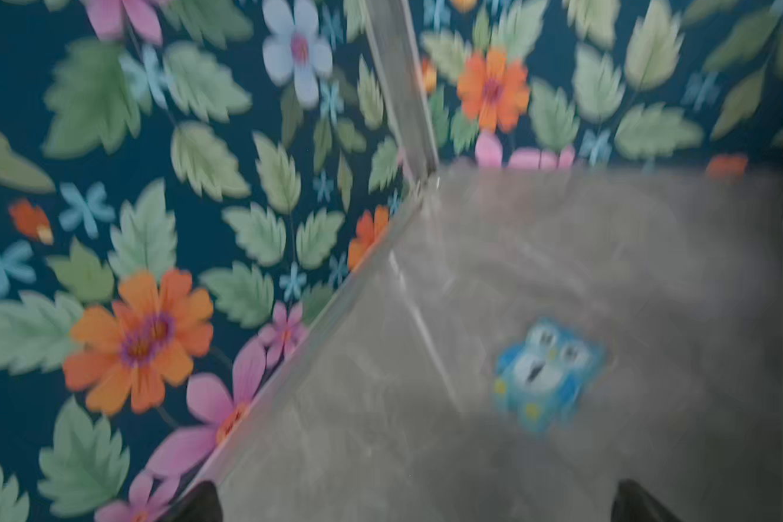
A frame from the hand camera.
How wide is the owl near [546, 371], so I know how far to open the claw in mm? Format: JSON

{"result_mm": 61}

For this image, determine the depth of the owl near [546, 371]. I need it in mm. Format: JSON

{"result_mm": 284}

